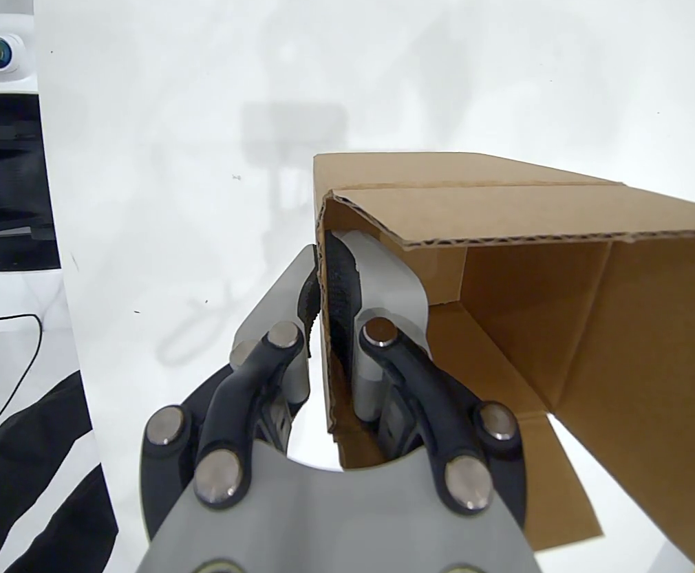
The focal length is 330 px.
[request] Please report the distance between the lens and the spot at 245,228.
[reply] Seen from the camera, the spot at 245,228 lies at a depth of 0.240 metres.
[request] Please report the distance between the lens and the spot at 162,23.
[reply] Seen from the camera, the spot at 162,23 lies at a depth of 0.190 metres.
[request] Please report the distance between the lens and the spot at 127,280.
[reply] Seen from the camera, the spot at 127,280 lies at a depth of 0.250 metres.
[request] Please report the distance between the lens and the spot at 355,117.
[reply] Seen from the camera, the spot at 355,117 lies at a depth of 0.215 metres.
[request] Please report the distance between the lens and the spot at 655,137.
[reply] Seen from the camera, the spot at 655,137 lies at a depth of 0.224 metres.
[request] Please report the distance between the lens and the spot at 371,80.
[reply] Seen from the camera, the spot at 371,80 lies at a depth of 0.207 metres.
